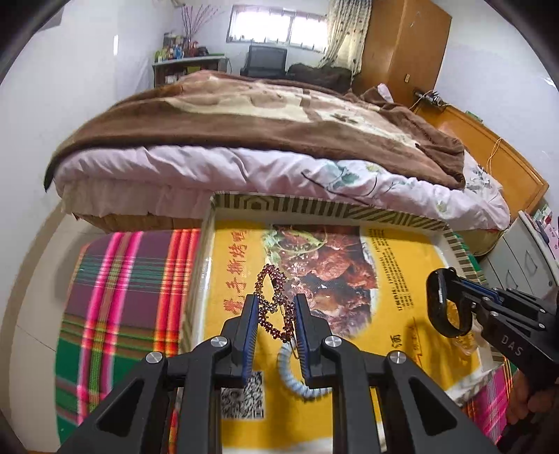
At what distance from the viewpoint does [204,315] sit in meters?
0.158

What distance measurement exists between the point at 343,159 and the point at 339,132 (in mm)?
219

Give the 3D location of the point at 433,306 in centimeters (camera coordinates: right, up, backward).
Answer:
(12.1, -4.8, -12.9)

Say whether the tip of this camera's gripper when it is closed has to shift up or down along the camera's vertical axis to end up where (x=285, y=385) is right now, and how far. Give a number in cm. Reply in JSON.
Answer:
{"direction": "down", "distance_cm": 6.6}

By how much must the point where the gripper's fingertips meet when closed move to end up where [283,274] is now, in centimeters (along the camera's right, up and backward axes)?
(0.6, 0.8, -6.2)

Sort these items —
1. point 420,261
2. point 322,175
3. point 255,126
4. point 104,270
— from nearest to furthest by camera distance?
point 104,270
point 420,261
point 322,175
point 255,126

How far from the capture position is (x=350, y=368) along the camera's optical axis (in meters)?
0.061

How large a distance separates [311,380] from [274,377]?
0.083 m

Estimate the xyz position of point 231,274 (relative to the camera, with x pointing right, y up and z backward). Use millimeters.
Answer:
(-41, -27, -186)

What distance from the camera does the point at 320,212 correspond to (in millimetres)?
232

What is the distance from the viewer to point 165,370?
61 millimetres

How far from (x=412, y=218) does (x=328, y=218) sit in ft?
0.401

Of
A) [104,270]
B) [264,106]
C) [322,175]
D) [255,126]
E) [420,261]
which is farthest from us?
[264,106]

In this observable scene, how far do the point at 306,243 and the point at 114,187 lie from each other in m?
0.461

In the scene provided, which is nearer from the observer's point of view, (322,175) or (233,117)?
(322,175)

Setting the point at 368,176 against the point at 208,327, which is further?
the point at 368,176

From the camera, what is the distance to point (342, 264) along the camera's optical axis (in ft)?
0.687

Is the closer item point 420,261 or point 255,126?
point 420,261

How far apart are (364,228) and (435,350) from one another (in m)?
0.166

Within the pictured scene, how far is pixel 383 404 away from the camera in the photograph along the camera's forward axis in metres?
0.053

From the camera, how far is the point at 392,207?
48.5cm

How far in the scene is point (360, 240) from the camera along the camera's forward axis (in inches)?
9.36

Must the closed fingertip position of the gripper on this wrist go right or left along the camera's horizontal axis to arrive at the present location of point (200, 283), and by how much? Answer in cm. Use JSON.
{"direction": "left", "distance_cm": 6.0}

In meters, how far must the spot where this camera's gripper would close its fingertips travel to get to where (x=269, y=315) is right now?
0.041

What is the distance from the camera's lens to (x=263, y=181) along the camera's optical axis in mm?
430

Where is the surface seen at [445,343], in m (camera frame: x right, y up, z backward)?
(0.181, -0.107, -0.160)

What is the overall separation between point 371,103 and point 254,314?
1934mm
